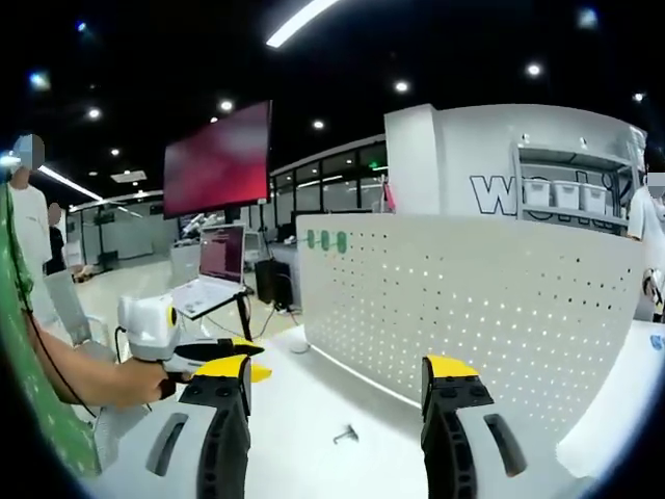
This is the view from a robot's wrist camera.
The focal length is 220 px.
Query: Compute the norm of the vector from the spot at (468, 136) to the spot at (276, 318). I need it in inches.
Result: Roughly 126.7 in.
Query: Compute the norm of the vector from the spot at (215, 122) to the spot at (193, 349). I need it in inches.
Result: Roughly 31.4 in.
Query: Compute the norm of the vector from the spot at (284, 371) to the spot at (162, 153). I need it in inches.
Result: Roughly 209.5 in.
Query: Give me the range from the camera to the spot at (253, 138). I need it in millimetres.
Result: That's 591 mm.
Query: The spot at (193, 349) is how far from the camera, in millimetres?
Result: Roughly 218 mm from the viewpoint.
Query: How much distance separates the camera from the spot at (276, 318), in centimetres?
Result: 237.4 cm from the camera.
